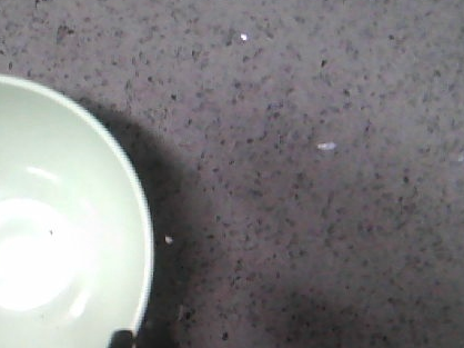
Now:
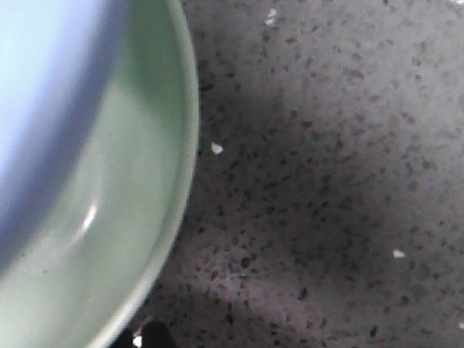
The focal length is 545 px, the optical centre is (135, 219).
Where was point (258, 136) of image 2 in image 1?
[194, 233]
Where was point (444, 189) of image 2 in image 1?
[311, 270]
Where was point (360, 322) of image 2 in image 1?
out of view
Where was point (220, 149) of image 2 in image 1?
[170, 240]
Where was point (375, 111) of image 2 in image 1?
[269, 218]
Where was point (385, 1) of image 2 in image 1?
[275, 145]
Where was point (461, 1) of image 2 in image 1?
[323, 147]
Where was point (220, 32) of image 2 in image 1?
[169, 163]
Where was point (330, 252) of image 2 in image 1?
[241, 311]
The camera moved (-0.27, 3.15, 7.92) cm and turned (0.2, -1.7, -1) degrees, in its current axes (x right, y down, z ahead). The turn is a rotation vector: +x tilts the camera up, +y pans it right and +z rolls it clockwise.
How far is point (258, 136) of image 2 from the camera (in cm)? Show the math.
Match in image 1: (194, 233)
Lens distortion: small
Corrected for the turn = (194, 233) rotated by (-0.2, 1.7, 1) degrees = (210, 236)
Disparity in y = 236 − 136 = 100 px
Pixels from centre = 236 − 219 = 17 px
Depth = (focal length × move down − pixels from centre × move ahead) ÷ disparity = (545 × 3.15 − 17 × 7.92) ÷ 100 = (1716.75 − 134.64) ÷ 100 = 1582.11 ÷ 100 = 15.8 cm
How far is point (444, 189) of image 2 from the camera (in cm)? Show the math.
Match in image 1: (311, 270)
Lens distortion: small
Corrected for the turn = (311, 270) rotated by (-0.2, 1.7, 1) degrees = (328, 276)
Disparity in x = 328 − 444 = -116 px
Pixels from centre = 328 − 135 = 193 px
Depth = (focal length × move right − pixels from centre × move ahead) ÷ disparity = (545 × (-0.27) − 193 × 7.92) ÷ (-116) = (-147.15 − 1528.56) ÷ (-116) = -1675.71 ÷ (-116) = 14.4 cm
